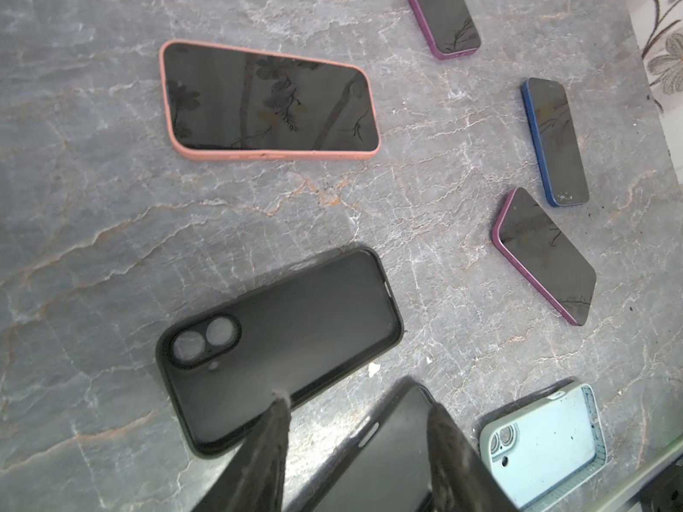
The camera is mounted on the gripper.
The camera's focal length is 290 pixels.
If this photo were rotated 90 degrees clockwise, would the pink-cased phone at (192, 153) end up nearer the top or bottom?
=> top
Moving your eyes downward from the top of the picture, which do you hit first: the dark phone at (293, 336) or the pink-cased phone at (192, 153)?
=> the pink-cased phone
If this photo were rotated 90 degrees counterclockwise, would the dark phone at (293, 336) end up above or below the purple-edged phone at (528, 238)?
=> below
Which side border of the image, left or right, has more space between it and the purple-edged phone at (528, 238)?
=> left
